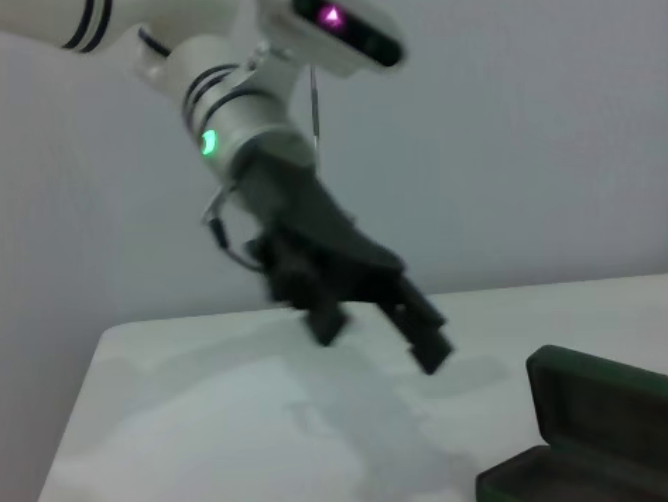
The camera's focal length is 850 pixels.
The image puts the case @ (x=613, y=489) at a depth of 18.3 inches.
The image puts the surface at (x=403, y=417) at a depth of 23.3 inches.
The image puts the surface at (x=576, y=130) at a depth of 33.5 inches.
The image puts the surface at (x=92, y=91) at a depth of 29.3 inches.
